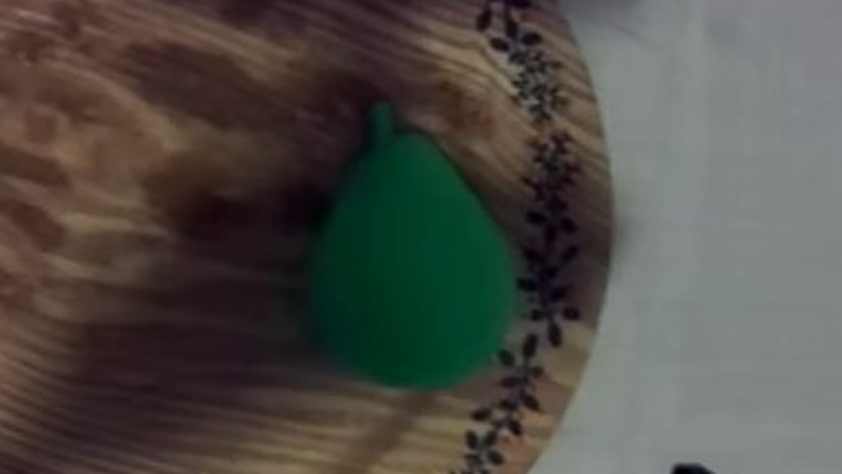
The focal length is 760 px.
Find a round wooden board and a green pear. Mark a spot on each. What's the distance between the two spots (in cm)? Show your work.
Round wooden board: at (45, 231), depth ≈ 22.5 cm
Green pear: at (412, 270), depth ≈ 20.8 cm
Difference in the image plane ≈ 12.8 cm
Depth difference = 22.5 - 20.8 = 1.7 cm
Total distance = sqrt(difference in the image plane^2 + depth difference^2) = sqrt(12.8^2 + 1.7^2) = 12.9 cm
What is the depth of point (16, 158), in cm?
21.7
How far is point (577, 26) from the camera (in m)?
0.258
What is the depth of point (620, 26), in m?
0.262
